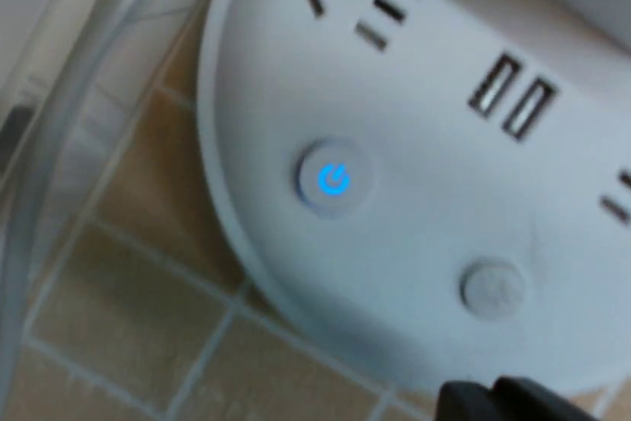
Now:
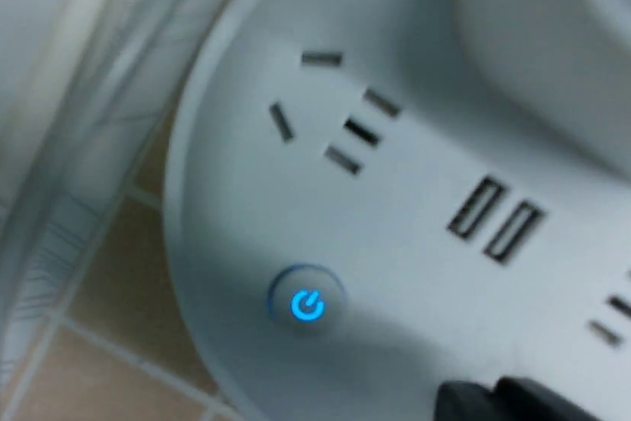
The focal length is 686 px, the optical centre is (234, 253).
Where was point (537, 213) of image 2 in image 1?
[550, 90]
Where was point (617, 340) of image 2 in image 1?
[627, 217]
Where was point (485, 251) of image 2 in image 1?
[504, 127]
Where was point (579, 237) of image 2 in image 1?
[592, 113]
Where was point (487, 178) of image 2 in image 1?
[504, 54]
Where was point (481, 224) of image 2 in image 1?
[499, 100]
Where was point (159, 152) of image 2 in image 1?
[188, 53]
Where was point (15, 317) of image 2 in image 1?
[46, 211]
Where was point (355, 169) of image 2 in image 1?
[382, 45]
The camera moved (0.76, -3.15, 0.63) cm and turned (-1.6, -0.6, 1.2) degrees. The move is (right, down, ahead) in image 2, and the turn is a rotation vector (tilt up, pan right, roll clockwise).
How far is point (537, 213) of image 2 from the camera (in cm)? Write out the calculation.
Same point in image 1: (550, 90)
Lens distortion: small
Corrected for the turn = (550, 90) rotated by (1.6, 0.6, -1.2) degrees = (557, 62)
Disparity in y = 62 - 213 = -151 px
Pixels from centre = 62 - 253 = -191 px
Depth = (focal length · move down - pixels from centre · move ahead) / disparity = (686 · (-3.15) - (-191) · 0.63) / (-151) = (-2160.9 - (-120.33)) / (-151) = -2040.57 / (-151) = 13.5 cm
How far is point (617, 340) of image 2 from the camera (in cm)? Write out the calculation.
Same point in image 1: (627, 217)
Lens distortion: small
Corrected for the turn = (627, 217) rotated by (1.6, 0.6, -1.2) degrees = (636, 189)
Disparity in y = 189 - 340 = -151 px
Pixels from centre = 189 - 253 = -64 px
Depth = (focal length · move down - pixels from centre · move ahead) / disparity = (686 · (-3.15) - (-64) · 0.63) / (-151) = (-2160.9 - (-40.32)) / (-151) = -2120.58 / (-151) = 14.0 cm
